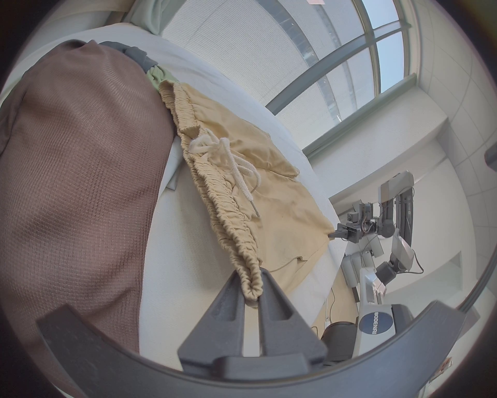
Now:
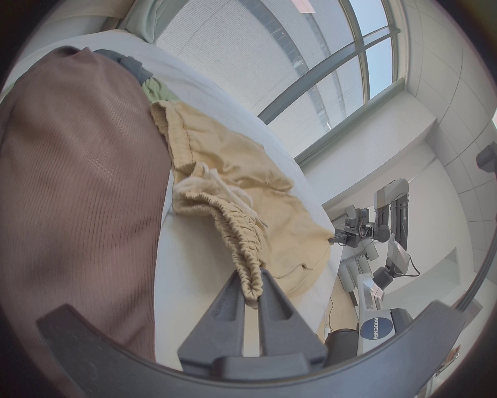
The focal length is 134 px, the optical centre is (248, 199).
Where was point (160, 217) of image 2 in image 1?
[157, 189]
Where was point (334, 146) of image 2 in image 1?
[343, 139]
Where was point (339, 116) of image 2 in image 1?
[350, 109]
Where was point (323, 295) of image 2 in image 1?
[322, 286]
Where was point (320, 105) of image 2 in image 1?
[331, 97]
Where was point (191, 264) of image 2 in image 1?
[184, 236]
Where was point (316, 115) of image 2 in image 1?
[326, 107]
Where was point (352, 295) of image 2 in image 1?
[355, 290]
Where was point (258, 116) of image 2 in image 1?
[266, 106]
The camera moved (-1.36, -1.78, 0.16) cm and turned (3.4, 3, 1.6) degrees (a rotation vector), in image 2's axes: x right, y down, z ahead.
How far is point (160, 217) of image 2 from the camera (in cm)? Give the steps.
Same point in image 1: (157, 189)
Lens distortion: too large to triangulate
Depth ≈ 11.0 cm
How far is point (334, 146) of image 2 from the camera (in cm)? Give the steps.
Same point in image 1: (343, 139)
Lens distortion: too large to triangulate
Depth ≈ 178.9 cm
